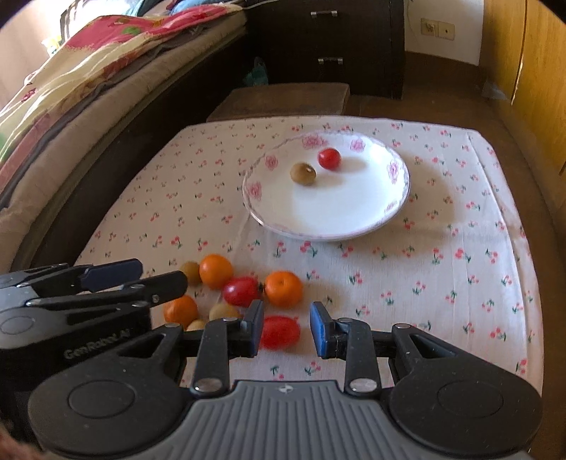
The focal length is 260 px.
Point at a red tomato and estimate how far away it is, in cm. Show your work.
Location: (238, 293)
Edge pixels: (239, 277), (242, 307)
Size in the image = sqrt((242 - 239)**2 + (307 - 277)**2) = 30 px
Real size ~ 2.7 cm
Distance from the camera = focal length * real size / size in the image = 260 * 2.7 / 30 = 23.4 cm
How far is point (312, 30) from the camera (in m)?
0.709
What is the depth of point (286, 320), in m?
0.205
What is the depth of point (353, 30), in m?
0.674
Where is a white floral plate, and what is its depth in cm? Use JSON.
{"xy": [346, 203], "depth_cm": 28.6}
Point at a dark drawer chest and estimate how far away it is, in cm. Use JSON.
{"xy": [352, 42], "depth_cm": 71.4}
